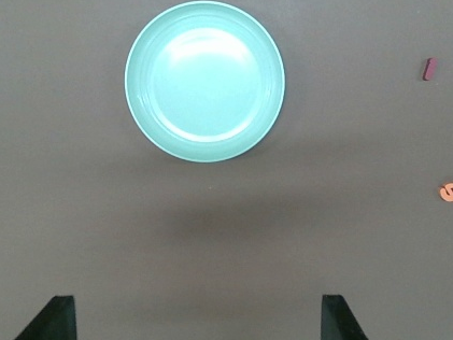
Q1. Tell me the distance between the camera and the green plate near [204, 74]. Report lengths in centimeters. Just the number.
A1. 53.1

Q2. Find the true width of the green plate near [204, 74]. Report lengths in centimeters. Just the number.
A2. 19.6

